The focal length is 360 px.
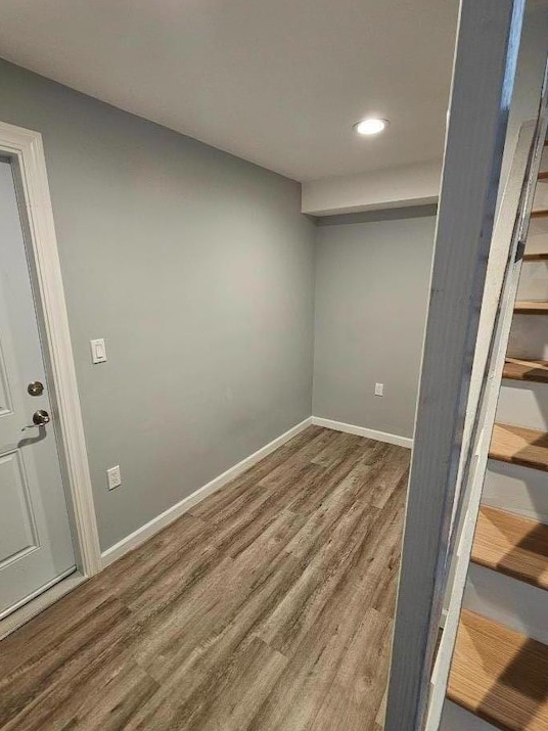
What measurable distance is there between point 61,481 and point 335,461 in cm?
210

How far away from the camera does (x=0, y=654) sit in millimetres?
1459

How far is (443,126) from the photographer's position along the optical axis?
1.98m

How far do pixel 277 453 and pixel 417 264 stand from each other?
204cm

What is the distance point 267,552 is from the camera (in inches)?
80.3

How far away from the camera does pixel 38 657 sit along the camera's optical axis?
1.45 metres

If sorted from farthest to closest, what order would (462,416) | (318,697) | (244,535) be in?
(244,535) > (318,697) > (462,416)

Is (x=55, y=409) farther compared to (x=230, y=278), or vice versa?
(x=230, y=278)

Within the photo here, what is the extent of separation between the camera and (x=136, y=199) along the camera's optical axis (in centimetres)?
184

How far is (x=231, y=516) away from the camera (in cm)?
235

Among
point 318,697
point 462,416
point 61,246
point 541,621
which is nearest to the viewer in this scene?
point 462,416

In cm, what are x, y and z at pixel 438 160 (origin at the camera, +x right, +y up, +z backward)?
(114, 143, -251)

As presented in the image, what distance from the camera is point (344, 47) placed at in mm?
1291

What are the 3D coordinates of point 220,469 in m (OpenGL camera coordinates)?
(-0.41, -0.79, -2.68)

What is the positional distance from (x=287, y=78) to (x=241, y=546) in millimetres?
2347

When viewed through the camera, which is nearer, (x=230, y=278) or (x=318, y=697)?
(x=318, y=697)

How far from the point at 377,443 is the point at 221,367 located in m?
1.79

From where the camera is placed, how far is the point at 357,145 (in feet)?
7.34

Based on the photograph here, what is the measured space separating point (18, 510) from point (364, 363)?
2827 millimetres

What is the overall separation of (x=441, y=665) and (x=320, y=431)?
285 centimetres

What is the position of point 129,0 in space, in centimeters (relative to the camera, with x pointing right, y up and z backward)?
(-44, 110, -106)

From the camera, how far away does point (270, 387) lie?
3134mm

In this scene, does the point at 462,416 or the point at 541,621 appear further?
the point at 541,621
